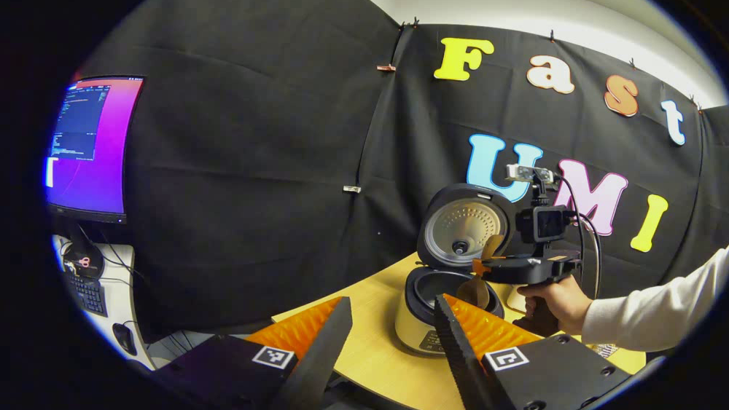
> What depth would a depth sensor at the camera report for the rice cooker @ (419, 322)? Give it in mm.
around 376 mm
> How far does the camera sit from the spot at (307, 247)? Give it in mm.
around 1060 mm
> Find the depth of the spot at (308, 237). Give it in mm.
around 1053 mm
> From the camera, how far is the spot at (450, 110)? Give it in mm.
around 979 mm
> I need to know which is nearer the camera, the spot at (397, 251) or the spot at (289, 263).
the spot at (289, 263)
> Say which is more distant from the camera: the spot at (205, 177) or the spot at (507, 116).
the spot at (507, 116)
